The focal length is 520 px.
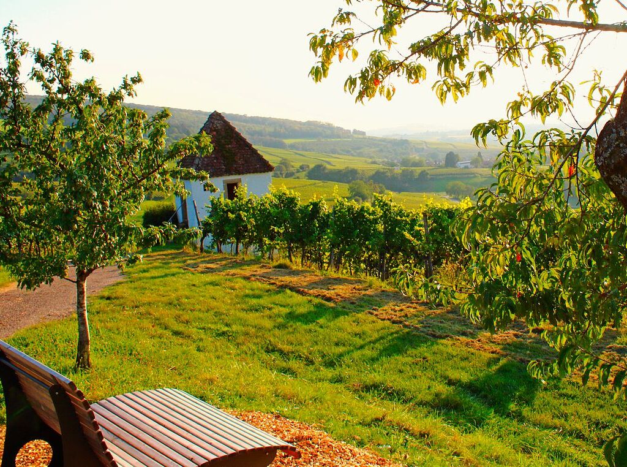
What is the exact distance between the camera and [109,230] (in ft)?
20.7

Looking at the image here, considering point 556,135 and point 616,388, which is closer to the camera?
point 616,388

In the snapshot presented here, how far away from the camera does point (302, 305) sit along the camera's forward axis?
10852 mm

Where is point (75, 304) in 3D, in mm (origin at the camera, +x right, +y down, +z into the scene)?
(-5237, 1566, 11492)

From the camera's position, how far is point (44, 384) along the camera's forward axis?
315 centimetres

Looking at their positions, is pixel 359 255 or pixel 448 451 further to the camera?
pixel 359 255

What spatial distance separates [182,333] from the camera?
9000 mm

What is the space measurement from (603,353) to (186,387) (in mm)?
6322

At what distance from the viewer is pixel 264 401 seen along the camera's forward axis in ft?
20.1

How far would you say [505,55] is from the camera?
3.71 m

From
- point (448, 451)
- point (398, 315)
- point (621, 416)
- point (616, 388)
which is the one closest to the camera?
point (616, 388)

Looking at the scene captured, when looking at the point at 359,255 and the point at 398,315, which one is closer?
the point at 398,315

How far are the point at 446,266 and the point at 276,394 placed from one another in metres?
8.45

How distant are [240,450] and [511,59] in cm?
336

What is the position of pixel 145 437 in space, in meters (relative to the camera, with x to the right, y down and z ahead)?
(-1.24, 1.51, 3.86)

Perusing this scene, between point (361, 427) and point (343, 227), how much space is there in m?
10.3

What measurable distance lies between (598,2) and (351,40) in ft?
5.50

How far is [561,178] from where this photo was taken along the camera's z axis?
3.50 meters

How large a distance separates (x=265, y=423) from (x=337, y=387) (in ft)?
5.16

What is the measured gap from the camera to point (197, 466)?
11.4 feet

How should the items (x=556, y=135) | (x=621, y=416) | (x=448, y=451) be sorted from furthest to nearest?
(x=621, y=416), (x=448, y=451), (x=556, y=135)

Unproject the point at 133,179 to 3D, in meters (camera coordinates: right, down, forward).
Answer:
(-2.36, -0.71, 6.86)

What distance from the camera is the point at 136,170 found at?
6898 millimetres
